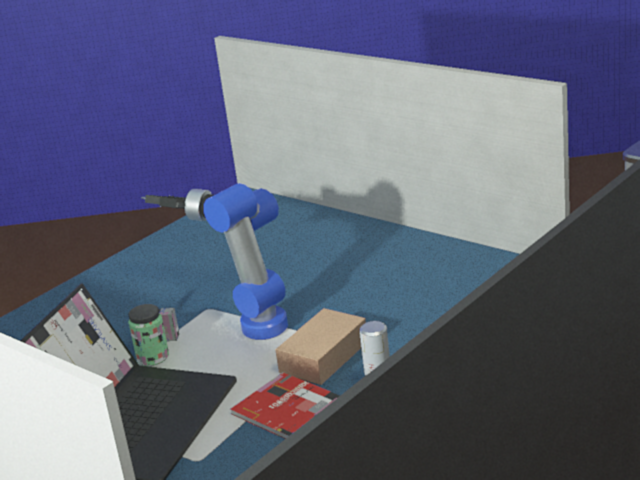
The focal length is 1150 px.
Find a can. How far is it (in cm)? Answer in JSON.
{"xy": [374, 344], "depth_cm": 225.6}
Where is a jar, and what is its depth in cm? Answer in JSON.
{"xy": [148, 334], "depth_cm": 244.9}
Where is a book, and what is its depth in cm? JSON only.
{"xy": [283, 405], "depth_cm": 227.5}
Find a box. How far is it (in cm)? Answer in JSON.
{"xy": [320, 346], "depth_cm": 236.7}
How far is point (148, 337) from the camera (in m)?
2.453
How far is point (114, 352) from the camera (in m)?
2.428
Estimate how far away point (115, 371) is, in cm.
241.1
